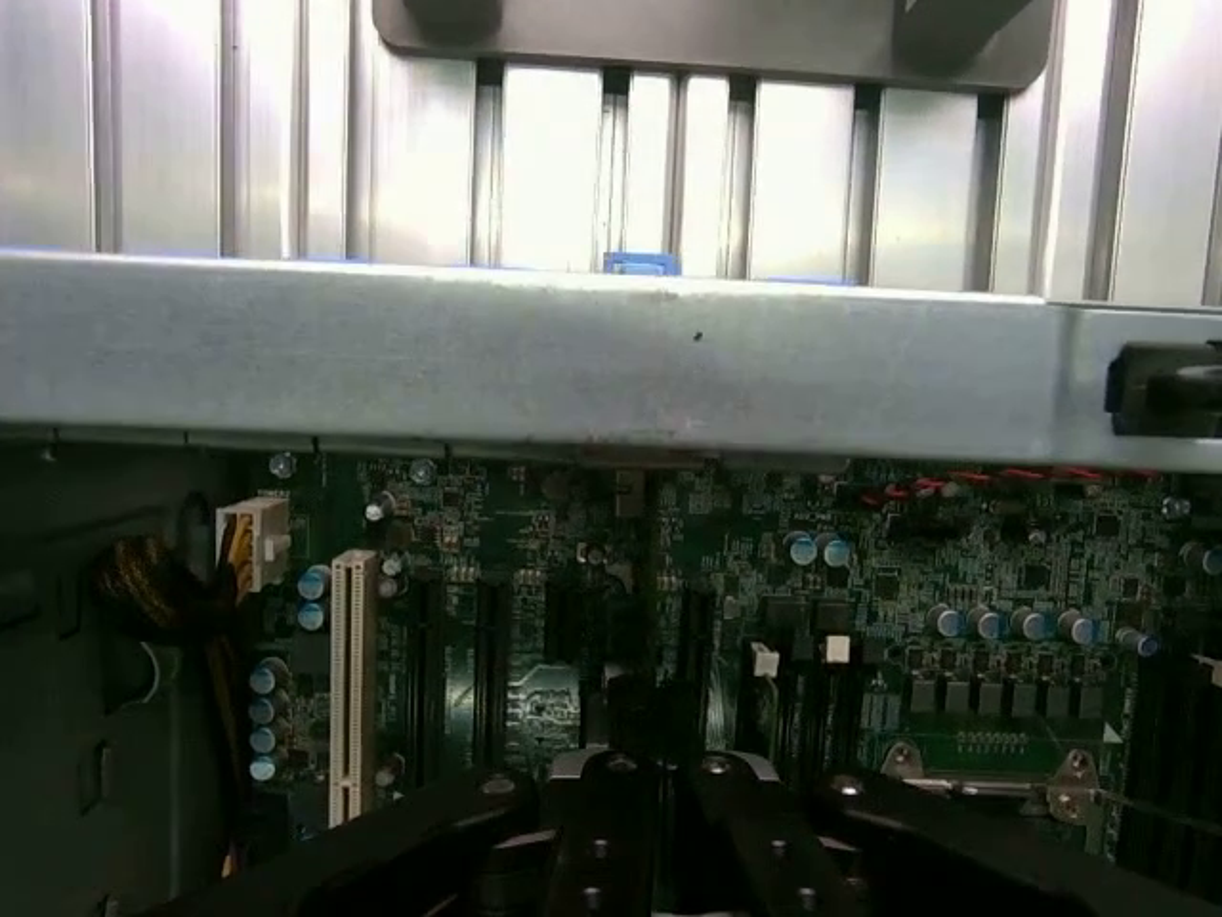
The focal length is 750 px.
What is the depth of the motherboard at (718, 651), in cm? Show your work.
True size ≈ 27.1 cm
Edge pixels: (258, 640), (1136, 661)
Apparent size = sqrt((1136 - 258)^2 + (661 - 640)^2) = 878 px
Distance = focal length * true size / apparent size = 750 * 27.1 / 878 = 23.1 cm
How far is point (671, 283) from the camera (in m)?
0.073
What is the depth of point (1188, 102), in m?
0.236
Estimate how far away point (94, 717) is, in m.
0.169
